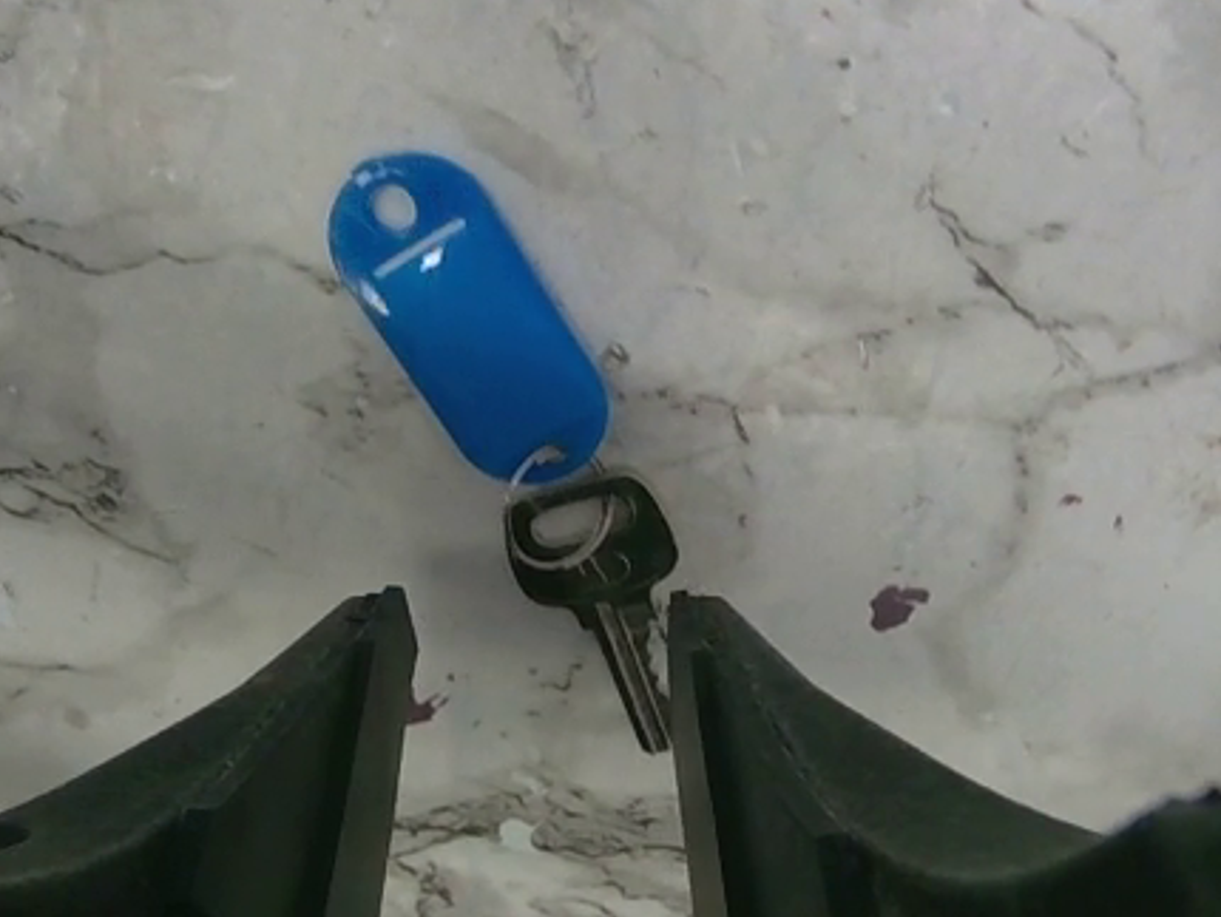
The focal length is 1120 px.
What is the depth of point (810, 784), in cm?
8.2
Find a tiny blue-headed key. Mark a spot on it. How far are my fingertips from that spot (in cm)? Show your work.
Where the fingertips would meet: pixel (532, 623), depth ≈ 14.9 cm
Tiny blue-headed key: pixel (427, 254), depth ≈ 14.3 cm
Ahead = object depth - fingertip depth = 14.3 - 14.9 = -0.6 cm
Right of the fingertips ≈ -1.3 cm
Down from the fingertips ≈ -4.8 cm
Straight-line distance = √(ahead² + right² + down²) = √((-0.6)² + (-1.3)² + (-4.8)²) = 5.0 cm
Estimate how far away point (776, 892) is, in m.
0.078
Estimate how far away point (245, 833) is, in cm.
8.4
